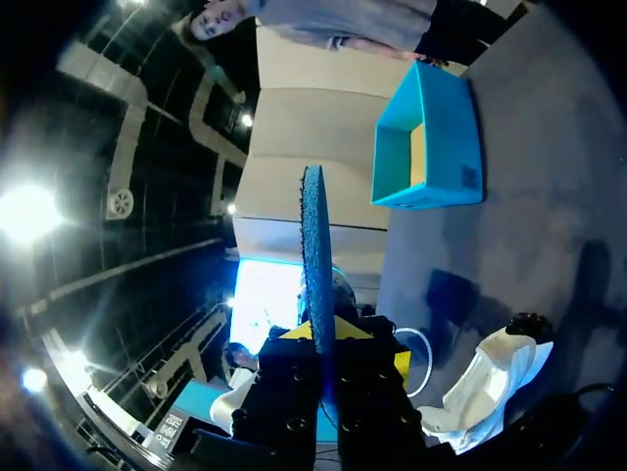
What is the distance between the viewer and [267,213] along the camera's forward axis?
179.6 cm

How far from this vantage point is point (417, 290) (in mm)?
563

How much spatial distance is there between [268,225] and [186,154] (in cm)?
366.7

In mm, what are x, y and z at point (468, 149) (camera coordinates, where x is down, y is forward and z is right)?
(-175, 297, 270)

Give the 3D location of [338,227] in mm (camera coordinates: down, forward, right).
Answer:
(-125, 1817, 97)

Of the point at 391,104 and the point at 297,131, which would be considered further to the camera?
the point at 297,131

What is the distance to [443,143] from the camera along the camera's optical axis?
0.964 ft

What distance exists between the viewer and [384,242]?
75.47 inches

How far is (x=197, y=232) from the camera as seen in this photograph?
14.837 feet

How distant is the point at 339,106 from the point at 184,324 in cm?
581.7

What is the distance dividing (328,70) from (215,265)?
18.097 feet

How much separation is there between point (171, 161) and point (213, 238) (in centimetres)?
249.5

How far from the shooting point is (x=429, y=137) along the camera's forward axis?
291 millimetres

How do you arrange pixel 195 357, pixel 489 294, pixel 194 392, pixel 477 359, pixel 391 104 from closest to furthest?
pixel 477 359 < pixel 489 294 < pixel 391 104 < pixel 194 392 < pixel 195 357

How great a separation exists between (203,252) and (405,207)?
5.528 metres

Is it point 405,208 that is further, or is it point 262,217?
point 262,217

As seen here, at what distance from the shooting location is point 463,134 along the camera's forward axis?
295 mm

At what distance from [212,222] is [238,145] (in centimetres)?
235.1

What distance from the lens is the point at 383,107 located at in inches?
71.61

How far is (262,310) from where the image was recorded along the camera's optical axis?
1.791 m

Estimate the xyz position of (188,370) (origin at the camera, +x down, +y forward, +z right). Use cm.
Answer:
(364.2, 397.5, -392.1)

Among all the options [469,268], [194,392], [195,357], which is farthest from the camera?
[195,357]

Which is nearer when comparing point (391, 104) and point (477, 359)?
point (477, 359)
